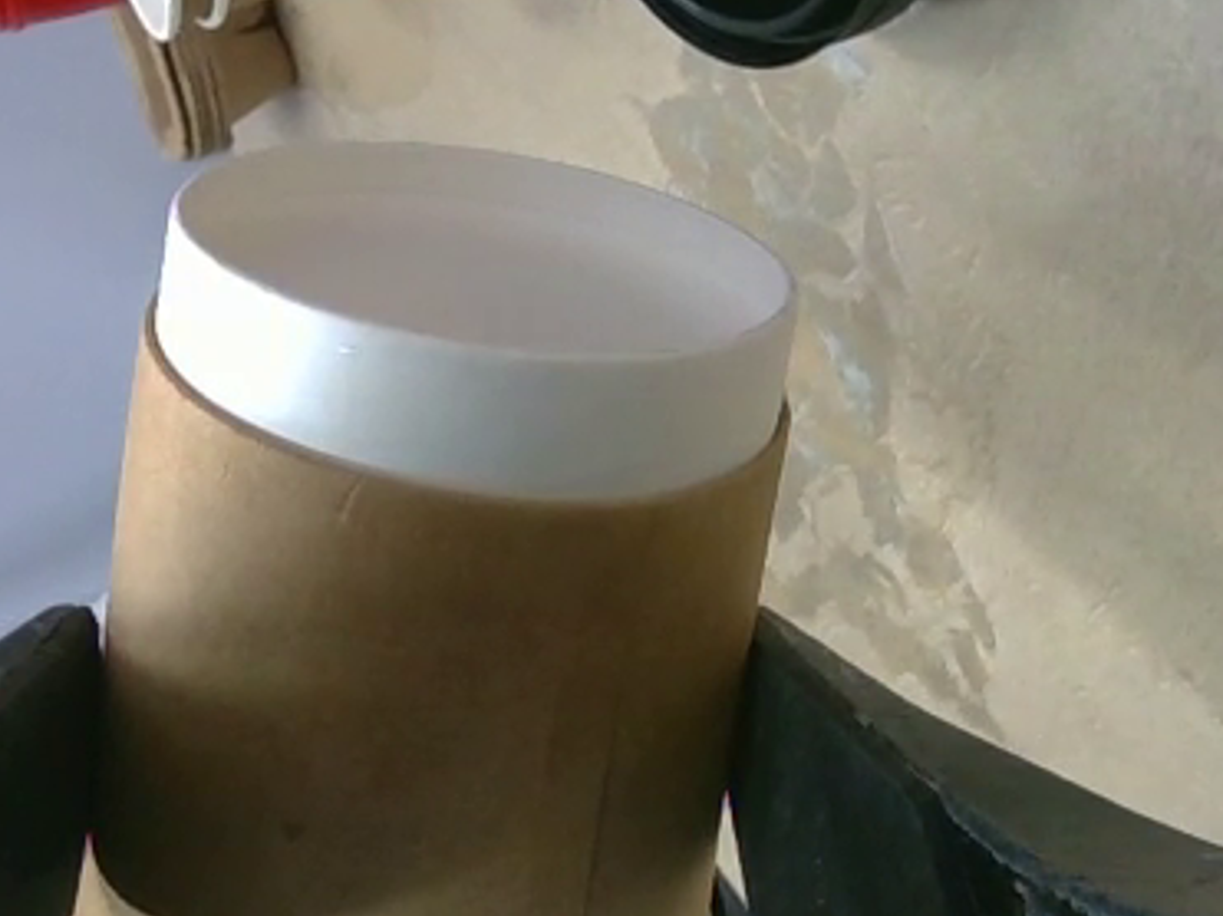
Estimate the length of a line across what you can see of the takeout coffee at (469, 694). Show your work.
Physical span ≈ 6.2 cm
Edge pixels: (107, 652), (732, 725)
Span in the image = √((732 - 107)² + (725 - 652)²) = 629 px
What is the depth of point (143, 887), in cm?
13.0
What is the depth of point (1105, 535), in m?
0.238
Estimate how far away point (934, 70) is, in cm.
23.9
